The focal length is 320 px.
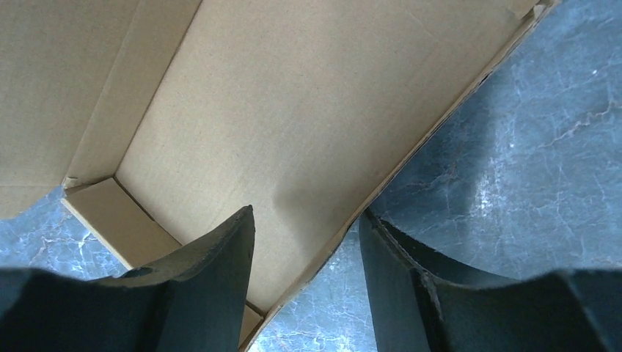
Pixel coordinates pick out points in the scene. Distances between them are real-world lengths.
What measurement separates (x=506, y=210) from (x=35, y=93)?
200 mm

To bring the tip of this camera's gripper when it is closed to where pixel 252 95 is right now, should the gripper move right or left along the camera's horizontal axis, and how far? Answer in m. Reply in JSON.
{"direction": "left", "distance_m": 0.027}

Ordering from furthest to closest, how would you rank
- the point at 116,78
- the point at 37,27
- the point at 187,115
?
the point at 187,115 > the point at 116,78 > the point at 37,27

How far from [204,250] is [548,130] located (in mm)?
131

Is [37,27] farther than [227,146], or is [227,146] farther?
[227,146]

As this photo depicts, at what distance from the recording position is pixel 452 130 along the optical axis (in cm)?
13.2

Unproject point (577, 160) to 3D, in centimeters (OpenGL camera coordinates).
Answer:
(10.1, 0.6, -11.8)

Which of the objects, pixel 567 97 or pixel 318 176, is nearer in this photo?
pixel 567 97

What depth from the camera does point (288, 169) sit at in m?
0.163

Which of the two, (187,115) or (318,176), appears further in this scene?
(187,115)

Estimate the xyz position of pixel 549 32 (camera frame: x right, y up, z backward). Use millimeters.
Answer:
(87, 52, -114)

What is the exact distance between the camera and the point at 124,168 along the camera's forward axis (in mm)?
205

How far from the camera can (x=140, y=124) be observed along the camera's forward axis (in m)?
0.193

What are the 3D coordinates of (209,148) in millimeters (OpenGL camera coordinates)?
(-56, 16, -178)

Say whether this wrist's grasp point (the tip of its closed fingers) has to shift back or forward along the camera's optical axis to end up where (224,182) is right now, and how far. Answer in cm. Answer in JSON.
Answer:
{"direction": "forward", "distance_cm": 3.0}

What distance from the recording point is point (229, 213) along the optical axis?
0.598ft

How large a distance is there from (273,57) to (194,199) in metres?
0.095

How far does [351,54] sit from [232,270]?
4.04 inches

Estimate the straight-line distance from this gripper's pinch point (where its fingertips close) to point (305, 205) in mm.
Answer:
15

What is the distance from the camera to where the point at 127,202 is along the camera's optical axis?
0.204 m

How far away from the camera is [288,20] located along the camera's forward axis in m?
0.148

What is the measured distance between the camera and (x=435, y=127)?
0.134 metres

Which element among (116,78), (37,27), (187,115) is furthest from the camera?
(187,115)

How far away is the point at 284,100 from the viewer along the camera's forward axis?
15.7cm

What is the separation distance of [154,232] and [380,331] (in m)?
0.152

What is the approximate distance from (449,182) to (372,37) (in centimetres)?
7.1

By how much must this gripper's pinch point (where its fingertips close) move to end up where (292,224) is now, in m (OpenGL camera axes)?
(-0.008, -0.008, -0.019)
